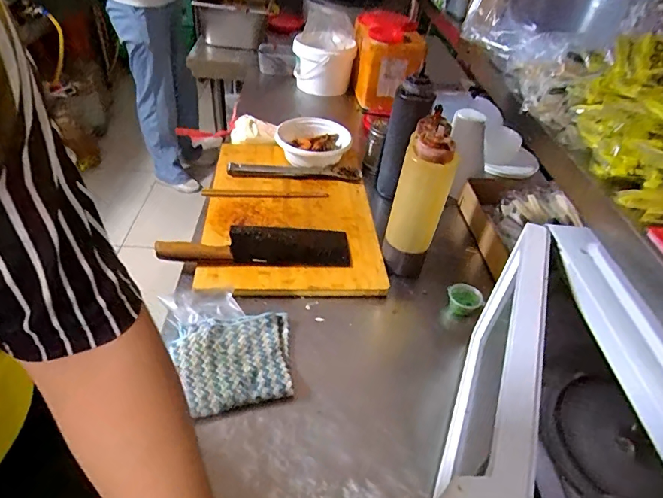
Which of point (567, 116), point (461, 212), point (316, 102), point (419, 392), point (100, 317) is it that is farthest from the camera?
point (316, 102)

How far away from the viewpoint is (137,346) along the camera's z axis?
1.026ft

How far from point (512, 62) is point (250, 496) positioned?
2.359ft

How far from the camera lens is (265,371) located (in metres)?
0.566

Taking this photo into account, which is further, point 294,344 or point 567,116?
point 294,344

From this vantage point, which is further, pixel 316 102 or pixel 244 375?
pixel 316 102

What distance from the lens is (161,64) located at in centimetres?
184.7

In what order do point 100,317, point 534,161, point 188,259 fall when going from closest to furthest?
point 100,317
point 188,259
point 534,161

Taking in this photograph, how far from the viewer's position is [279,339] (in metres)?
0.624

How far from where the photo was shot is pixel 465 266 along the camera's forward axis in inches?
31.61

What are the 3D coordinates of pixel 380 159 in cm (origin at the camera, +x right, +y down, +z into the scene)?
(10.9, -19.7, 95.3)

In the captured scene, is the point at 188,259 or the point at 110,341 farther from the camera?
the point at 188,259

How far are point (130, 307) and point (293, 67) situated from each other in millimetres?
1161

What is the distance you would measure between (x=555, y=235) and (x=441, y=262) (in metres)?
0.320

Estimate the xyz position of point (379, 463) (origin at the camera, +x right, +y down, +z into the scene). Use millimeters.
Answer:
(59, 259, 520)

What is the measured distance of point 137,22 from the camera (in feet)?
5.126

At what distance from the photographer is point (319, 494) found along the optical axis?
1.586 ft

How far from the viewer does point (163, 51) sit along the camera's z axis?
72.26 inches

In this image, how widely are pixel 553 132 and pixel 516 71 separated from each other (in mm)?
139

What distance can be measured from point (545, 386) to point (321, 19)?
3.819ft

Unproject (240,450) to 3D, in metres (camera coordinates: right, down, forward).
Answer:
(-0.109, 0.241, 0.516)

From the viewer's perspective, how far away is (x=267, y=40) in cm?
140.5

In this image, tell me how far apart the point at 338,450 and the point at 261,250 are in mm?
346
